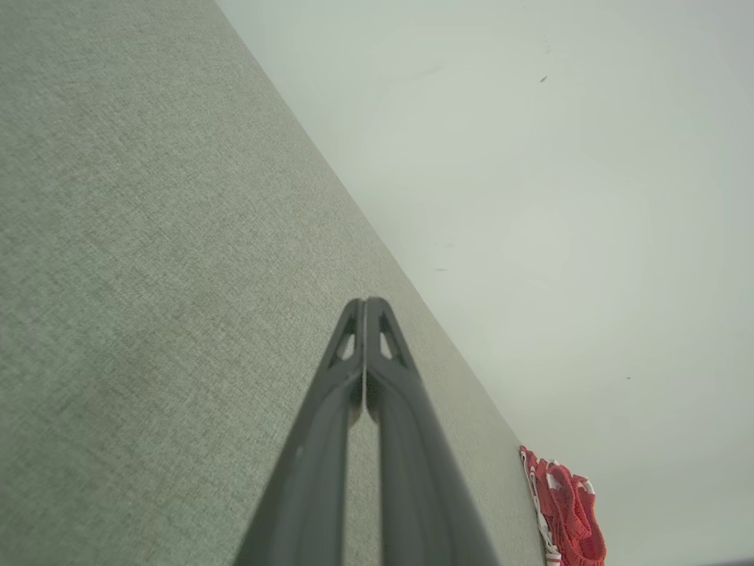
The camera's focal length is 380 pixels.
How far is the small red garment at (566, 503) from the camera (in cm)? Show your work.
Real size ≈ 8.3 cm
Edge pixels: (538, 512), (595, 496)
Size in pixels = √((595 - 538)² + (512 - 496)²) = 59 px
Depth = focal length · real size / size in pixels = 380 · 8.3 / 59 = 53.5 cm
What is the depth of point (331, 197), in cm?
41.6
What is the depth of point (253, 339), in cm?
21.0
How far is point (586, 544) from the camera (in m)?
0.493
